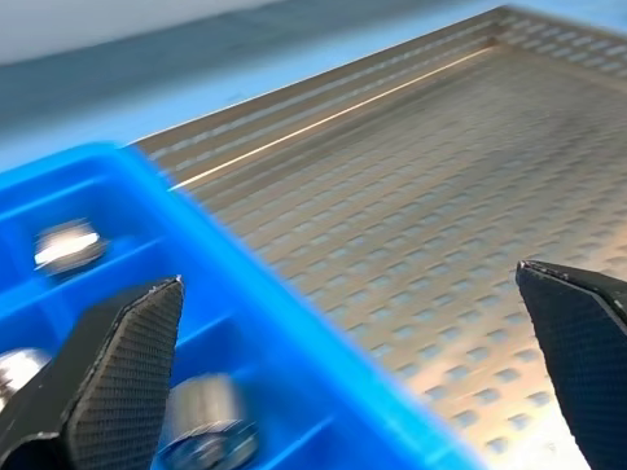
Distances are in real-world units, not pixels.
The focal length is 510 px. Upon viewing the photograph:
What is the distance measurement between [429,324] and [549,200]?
13.8 cm

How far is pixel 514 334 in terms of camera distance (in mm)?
242

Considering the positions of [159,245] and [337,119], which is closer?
[159,245]

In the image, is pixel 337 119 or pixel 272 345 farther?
pixel 337 119

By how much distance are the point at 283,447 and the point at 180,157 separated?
201 millimetres

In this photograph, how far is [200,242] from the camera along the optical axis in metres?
0.198

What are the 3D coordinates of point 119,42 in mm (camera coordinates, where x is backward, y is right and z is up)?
(-517, -202, 202)

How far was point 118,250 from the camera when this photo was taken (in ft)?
0.810

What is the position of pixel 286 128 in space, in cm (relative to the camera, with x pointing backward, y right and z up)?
(-37.6, -2.0, 7.9)

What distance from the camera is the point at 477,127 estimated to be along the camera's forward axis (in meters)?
0.394

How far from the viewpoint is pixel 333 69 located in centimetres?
38.2

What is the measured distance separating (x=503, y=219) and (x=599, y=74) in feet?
0.797

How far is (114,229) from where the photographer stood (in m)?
0.253

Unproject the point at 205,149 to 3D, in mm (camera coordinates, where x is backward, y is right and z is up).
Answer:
(-333, -71, 57)

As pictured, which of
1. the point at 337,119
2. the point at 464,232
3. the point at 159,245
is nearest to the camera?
the point at 159,245

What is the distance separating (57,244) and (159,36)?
1.224 feet

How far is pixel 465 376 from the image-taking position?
224 millimetres

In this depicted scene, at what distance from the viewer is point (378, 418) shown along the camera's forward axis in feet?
0.470

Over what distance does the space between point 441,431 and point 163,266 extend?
0.140 m

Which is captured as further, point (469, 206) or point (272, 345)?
point (469, 206)

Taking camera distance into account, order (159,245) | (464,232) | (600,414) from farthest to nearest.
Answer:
(464,232), (159,245), (600,414)

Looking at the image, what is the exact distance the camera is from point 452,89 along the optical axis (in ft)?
1.454

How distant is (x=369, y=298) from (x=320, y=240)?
0.051 m
